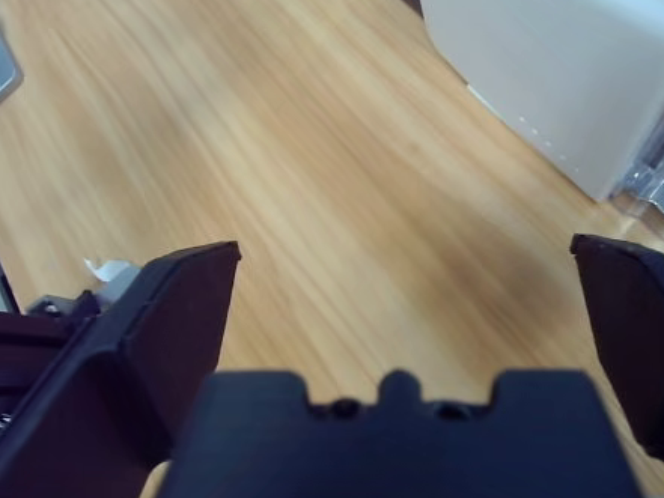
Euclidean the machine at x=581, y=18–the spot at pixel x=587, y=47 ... 0.013 m
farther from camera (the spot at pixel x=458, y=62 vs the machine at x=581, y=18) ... The spot at pixel x=458, y=62
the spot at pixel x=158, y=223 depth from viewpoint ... 0.370 m
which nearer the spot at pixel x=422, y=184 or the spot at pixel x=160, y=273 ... The spot at pixel x=160, y=273
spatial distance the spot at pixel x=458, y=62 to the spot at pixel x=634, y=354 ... 0.266 m
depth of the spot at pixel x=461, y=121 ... 0.305 m
